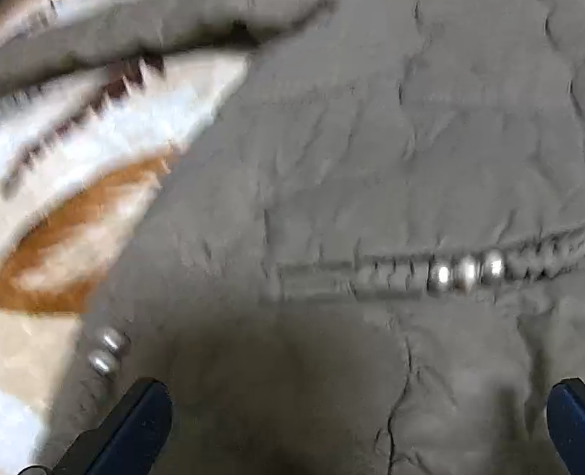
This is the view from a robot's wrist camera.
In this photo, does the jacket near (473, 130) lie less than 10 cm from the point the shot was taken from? No
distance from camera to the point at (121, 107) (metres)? 0.301
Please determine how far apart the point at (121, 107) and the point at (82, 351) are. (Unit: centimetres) 20.7
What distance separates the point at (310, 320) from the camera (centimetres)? 14.6
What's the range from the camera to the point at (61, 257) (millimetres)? 216
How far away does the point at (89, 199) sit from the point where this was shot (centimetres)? 24.2
